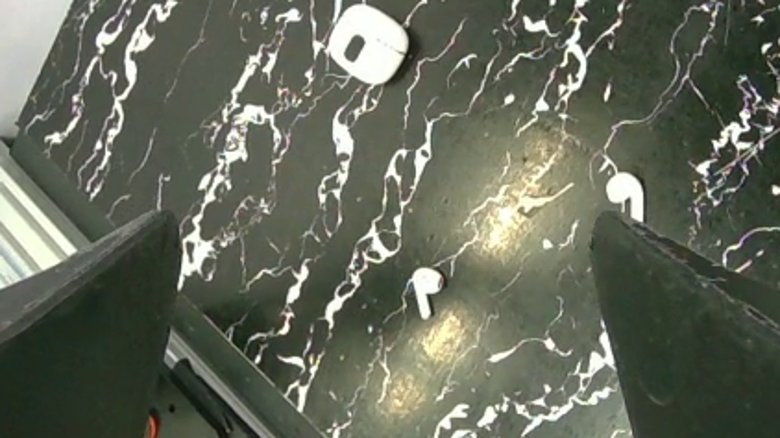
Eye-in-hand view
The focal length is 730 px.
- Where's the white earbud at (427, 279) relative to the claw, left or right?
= right
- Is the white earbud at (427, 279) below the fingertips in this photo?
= yes
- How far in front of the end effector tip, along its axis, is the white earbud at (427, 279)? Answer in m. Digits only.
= 0.139
